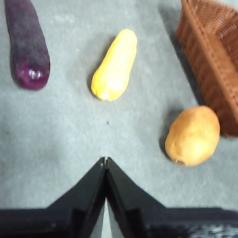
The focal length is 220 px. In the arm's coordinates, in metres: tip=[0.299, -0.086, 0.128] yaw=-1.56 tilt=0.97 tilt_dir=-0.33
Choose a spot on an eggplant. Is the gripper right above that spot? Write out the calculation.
Eggplant: at (28, 47)
Where the gripper would land: (54, 200)
Gap right in the picture ≈ -0.056 m
Gap up in the picture ≈ 0.142 m
Picture right, in the arm's axes = (cos(yaw), sin(yaw)) = (cos(-1.56), sin(-1.56)) = (0.011, -1.000)
Picture up, in the arm's axes = (-sin(yaw), cos(yaw)) = (1.000, 0.011)
Move = gap right · picture right + gap up · picture up = -0.056 · (0.011, -1.000) + 0.142 · (1.000, 0.011) = (0.141, 0.058) m
Target = tip + move = (0.299, -0.086) + (0.141, 0.058) = (0.440, -0.028) m
Distance to move = √(0.141² + 0.058²) = 0.152 m
Lined up (within 0.02 m)? 0.152 ≥ 0.02, so no
